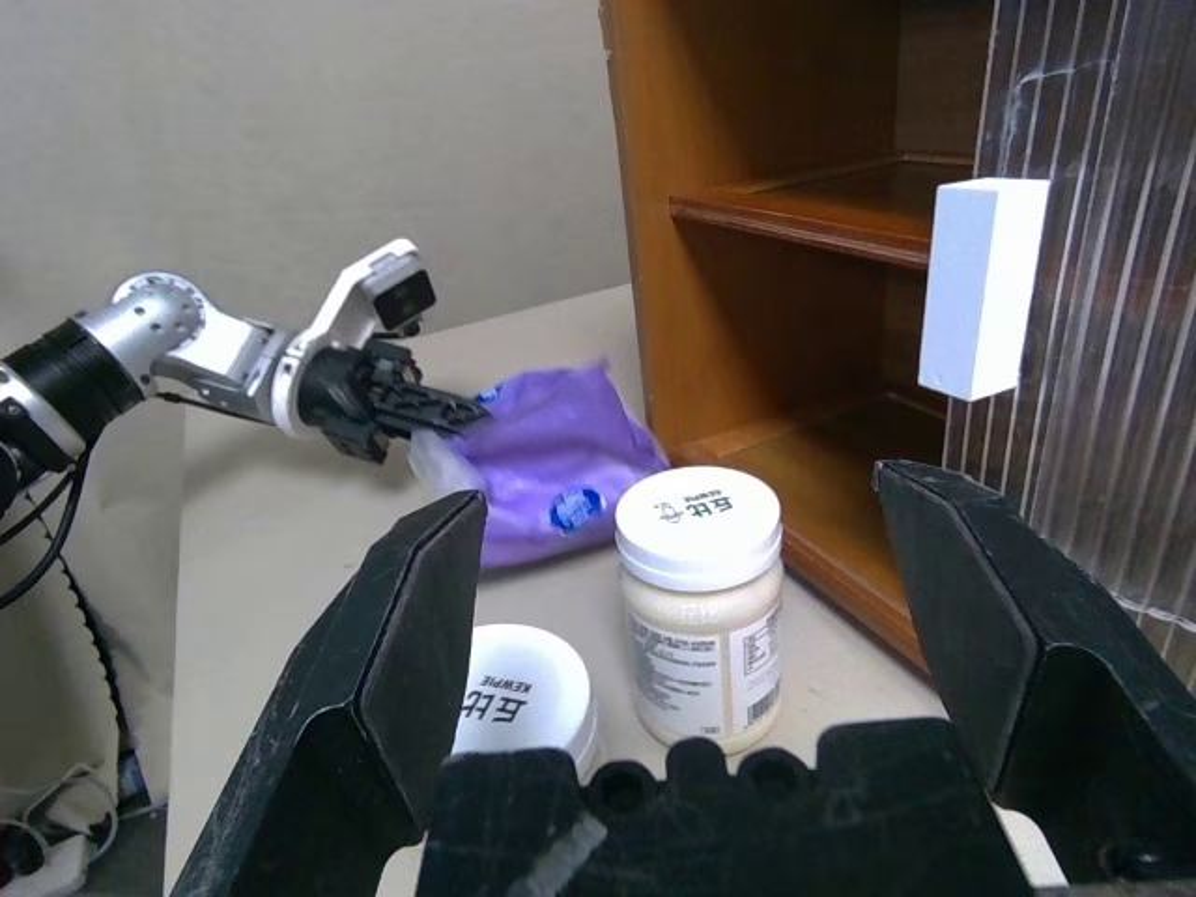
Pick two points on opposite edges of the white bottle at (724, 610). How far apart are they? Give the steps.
True size ~ 4.8 cm
Opposite edges: (626, 610), (778, 610)
Size in pixels = 778 - 626 = 152 px
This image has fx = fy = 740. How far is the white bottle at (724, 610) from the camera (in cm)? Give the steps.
Depth = focal length * true size / size in pixels = 740 * 4.8 / 152 = 23.4 cm
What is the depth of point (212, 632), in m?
0.32
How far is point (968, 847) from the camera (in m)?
0.05
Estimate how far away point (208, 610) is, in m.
0.33
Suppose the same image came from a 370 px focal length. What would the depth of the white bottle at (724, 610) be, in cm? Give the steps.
Depth = focal length * true size / size in pixels = 370 * 4.8 / 152 = 11.7 cm
